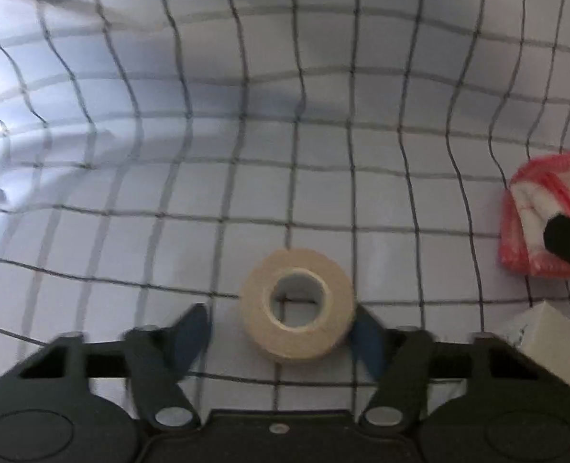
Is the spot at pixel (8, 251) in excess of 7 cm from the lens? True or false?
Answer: True.
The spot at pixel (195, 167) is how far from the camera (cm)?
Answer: 20.0
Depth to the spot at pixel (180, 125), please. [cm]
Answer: 21.0
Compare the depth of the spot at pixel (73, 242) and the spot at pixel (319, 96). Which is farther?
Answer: spot at pixel (319, 96)
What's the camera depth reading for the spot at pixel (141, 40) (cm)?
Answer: 15.3
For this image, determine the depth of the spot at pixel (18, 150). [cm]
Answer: 18.7
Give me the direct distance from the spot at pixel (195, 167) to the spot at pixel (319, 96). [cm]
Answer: 8.5
